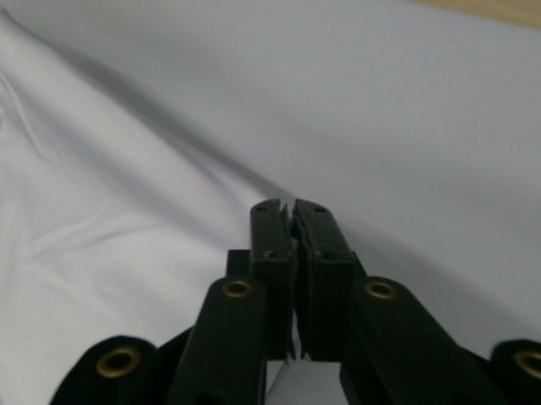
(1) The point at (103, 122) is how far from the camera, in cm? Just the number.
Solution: 14.0
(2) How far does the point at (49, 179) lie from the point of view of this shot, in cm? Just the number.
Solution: 15.7
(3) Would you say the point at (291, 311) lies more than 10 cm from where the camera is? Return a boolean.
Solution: False
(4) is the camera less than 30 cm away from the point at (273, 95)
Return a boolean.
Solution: True
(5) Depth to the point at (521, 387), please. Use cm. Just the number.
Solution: 5.4
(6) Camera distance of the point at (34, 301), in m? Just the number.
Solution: 0.145
